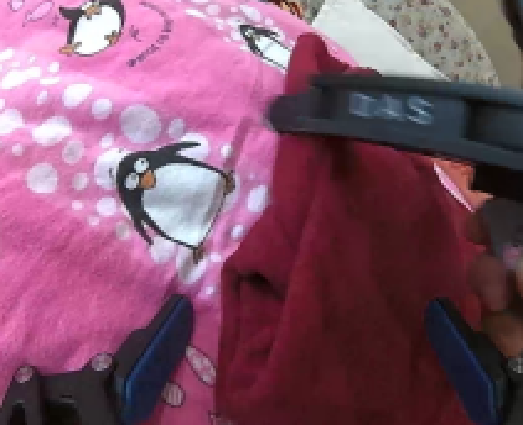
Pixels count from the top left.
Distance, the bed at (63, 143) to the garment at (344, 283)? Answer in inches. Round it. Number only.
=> 5
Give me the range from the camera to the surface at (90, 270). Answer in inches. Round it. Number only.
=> 4
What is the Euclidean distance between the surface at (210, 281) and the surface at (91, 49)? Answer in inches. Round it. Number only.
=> 5
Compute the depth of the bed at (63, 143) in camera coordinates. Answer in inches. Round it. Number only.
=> 4
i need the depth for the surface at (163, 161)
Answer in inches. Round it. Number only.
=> 5
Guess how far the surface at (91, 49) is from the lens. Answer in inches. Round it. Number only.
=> 5
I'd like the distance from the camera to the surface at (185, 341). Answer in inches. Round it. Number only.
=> 4
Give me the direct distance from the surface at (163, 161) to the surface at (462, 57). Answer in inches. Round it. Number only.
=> 37
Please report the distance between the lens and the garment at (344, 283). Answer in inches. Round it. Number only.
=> 5
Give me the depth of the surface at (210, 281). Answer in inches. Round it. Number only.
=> 5
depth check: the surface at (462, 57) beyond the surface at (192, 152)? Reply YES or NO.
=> YES
